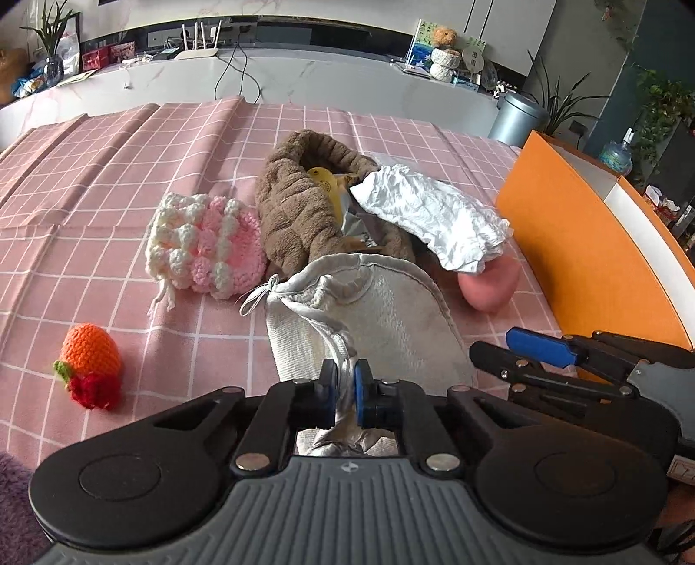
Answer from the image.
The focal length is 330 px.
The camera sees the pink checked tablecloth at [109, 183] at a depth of 296 mm.
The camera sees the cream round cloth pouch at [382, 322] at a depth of 164 mm.
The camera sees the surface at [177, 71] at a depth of 1073 mm.
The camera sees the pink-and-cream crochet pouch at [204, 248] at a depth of 210 mm.
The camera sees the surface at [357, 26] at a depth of 1247 mm.
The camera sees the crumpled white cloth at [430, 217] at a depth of 235 mm.
